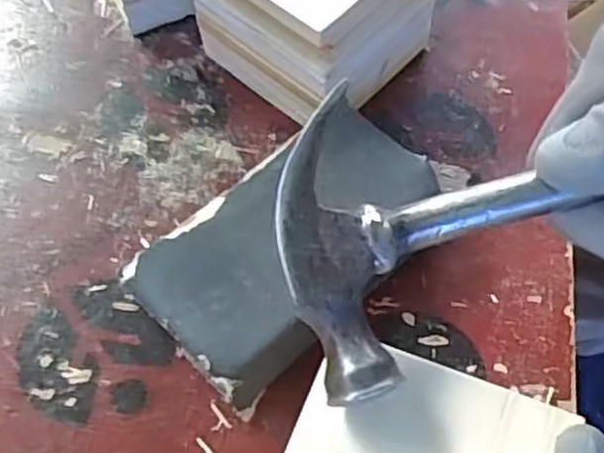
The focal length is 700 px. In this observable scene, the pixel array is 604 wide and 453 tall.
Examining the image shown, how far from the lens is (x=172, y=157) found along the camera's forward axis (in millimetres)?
381

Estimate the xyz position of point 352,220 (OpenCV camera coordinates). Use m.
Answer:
(0.016, -0.002, 0.223)

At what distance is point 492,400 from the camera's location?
9.08 inches

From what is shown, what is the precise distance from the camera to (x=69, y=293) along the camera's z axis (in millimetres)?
344

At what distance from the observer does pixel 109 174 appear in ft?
1.234

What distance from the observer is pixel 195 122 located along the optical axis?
1.279 feet

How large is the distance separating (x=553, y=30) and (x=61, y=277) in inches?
11.97

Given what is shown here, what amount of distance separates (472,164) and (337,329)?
18.5 centimetres

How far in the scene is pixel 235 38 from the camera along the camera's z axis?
373 mm

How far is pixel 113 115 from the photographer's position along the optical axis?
394 millimetres

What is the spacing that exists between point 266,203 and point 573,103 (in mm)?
143

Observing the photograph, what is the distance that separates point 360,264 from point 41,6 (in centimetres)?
30.2

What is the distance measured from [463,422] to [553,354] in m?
0.109

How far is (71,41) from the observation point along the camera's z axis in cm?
41.9

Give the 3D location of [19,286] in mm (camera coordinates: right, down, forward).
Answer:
(-133, 29, 347)

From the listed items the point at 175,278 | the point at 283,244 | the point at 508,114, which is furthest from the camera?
the point at 508,114

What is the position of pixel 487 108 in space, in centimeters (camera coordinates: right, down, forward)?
(10.3, -6.5, 38.7)

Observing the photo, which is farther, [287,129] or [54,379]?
[287,129]

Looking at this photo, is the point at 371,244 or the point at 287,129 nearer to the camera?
the point at 371,244

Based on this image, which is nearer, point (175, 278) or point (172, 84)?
point (175, 278)

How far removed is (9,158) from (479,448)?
28.2cm

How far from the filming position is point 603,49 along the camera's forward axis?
9.12 inches

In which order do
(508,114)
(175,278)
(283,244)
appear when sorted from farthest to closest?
1. (508,114)
2. (175,278)
3. (283,244)
